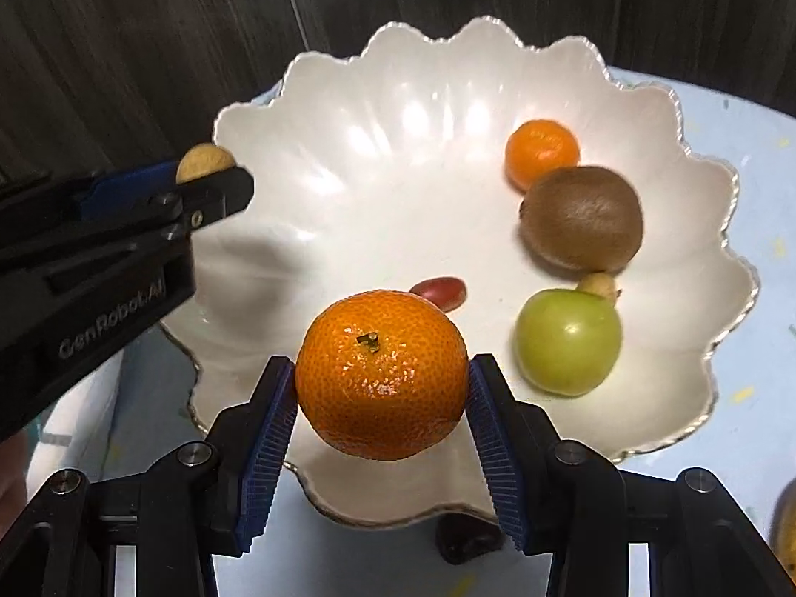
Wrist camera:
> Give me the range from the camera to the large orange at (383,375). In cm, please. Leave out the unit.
10.0
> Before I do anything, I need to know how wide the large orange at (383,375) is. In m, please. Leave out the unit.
0.043
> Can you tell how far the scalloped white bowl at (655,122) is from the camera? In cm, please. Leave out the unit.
21.4
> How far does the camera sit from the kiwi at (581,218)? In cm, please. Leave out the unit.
19.4
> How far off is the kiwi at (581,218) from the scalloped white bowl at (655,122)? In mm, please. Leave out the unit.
86
